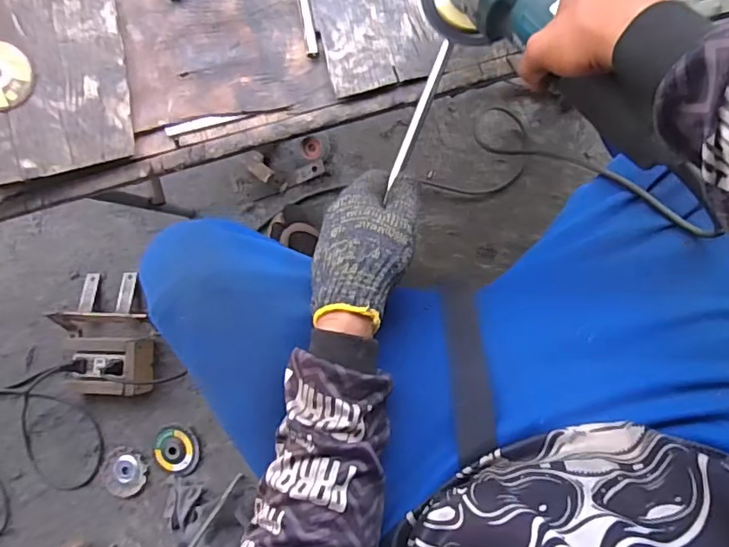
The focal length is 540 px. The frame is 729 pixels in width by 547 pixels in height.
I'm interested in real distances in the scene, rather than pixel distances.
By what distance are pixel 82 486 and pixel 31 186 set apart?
2.149ft

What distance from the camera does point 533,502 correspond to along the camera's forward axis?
325 mm

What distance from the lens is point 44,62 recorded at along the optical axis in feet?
1.846

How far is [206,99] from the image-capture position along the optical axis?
56.1 centimetres

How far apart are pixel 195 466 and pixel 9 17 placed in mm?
712

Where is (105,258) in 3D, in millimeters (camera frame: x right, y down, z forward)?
(-463, -27, 999)

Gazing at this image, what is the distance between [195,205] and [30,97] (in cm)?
40.2

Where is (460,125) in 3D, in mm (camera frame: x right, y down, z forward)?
(165, -253, 915)

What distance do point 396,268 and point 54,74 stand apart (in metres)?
0.417

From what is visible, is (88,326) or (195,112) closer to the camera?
(195,112)

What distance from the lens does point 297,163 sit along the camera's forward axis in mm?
943

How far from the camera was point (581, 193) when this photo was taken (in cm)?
51.5

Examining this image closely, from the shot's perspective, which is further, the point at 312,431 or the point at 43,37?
the point at 43,37

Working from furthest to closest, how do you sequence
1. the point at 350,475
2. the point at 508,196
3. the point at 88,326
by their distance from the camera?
1. the point at 88,326
2. the point at 508,196
3. the point at 350,475

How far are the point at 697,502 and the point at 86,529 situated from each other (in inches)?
40.61

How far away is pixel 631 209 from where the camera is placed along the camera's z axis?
467mm

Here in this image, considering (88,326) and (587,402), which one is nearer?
(587,402)

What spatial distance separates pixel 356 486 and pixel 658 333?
26.0cm

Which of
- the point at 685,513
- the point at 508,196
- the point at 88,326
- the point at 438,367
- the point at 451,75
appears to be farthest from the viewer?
the point at 88,326

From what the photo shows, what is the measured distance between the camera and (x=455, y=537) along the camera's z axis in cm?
34.5

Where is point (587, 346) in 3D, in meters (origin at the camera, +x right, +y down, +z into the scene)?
(0.183, 0.060, 0.432)

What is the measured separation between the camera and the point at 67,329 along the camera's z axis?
98.9 cm

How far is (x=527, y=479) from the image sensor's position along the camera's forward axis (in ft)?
1.133
